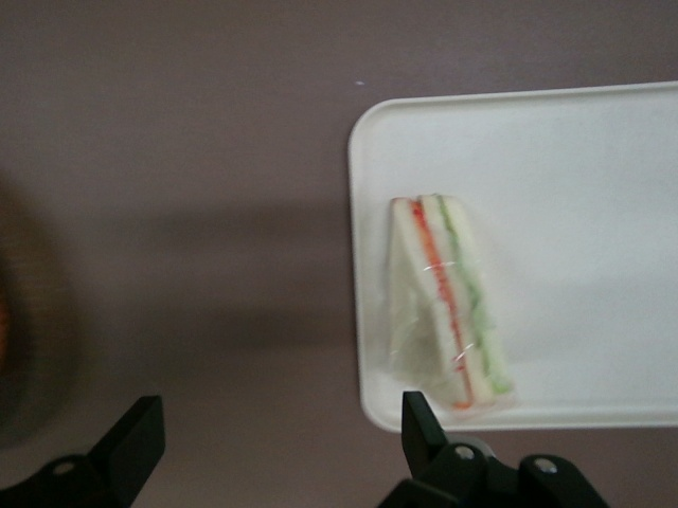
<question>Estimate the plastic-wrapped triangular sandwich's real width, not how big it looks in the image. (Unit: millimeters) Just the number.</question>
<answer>74</answer>
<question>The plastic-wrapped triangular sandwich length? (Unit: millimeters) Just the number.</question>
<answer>165</answer>
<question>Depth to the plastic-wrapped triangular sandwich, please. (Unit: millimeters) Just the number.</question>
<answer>311</answer>
